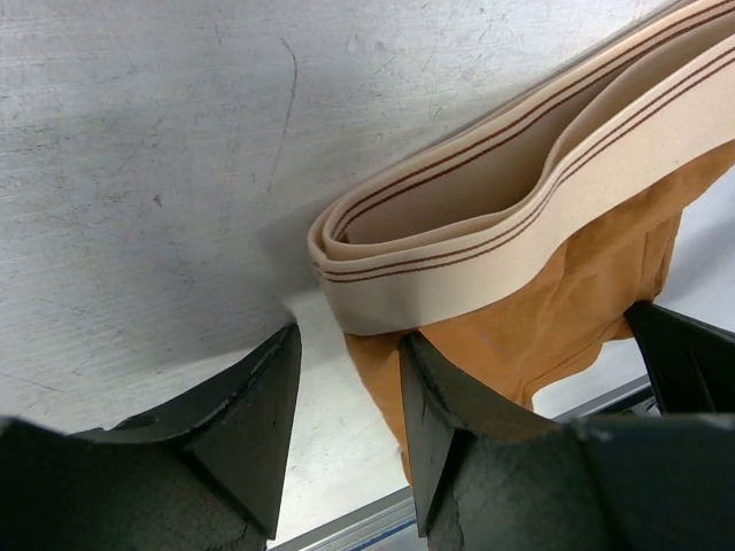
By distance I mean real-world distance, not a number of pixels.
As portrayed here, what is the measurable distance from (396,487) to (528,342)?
0.546 feet

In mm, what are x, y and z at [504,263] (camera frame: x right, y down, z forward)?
(39, -5, 127)

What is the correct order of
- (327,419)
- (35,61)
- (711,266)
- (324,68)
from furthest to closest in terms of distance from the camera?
1. (711,266)
2. (327,419)
3. (324,68)
4. (35,61)

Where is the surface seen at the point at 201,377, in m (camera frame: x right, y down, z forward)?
(-0.053, 0.031, 0.147)

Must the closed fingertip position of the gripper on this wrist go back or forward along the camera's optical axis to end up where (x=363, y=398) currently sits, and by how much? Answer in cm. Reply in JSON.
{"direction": "forward", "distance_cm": 5.5}

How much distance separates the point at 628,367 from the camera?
0.37 metres

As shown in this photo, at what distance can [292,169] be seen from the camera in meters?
0.11

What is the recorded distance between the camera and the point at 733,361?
21.7cm

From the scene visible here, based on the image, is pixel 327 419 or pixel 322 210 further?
pixel 327 419

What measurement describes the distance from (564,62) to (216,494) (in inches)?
5.24

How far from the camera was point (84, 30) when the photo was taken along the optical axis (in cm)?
7.5

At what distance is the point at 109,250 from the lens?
0.10m

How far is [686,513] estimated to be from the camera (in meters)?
0.03

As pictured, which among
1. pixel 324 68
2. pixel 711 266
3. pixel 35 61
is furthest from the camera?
pixel 711 266

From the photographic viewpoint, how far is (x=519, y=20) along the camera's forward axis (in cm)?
10.9

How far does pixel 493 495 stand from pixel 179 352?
0.358 ft

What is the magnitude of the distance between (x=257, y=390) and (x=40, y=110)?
6.5cm

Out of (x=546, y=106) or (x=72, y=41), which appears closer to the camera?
(x=72, y=41)

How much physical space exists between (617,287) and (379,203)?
0.16m

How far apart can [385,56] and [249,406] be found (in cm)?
8.0

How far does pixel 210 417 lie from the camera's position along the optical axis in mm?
75

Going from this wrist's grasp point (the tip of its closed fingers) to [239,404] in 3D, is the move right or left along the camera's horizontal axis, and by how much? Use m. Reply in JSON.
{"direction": "left", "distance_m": 0.018}

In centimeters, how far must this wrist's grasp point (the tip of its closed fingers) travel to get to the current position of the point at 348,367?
3.7

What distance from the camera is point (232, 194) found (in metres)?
0.11

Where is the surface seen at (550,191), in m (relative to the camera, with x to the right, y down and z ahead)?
(0.053, -0.025, 0.127)

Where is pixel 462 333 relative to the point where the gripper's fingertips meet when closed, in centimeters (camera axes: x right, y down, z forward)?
(4.4, 0.4, 3.0)

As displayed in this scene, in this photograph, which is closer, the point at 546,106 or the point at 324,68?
the point at 324,68
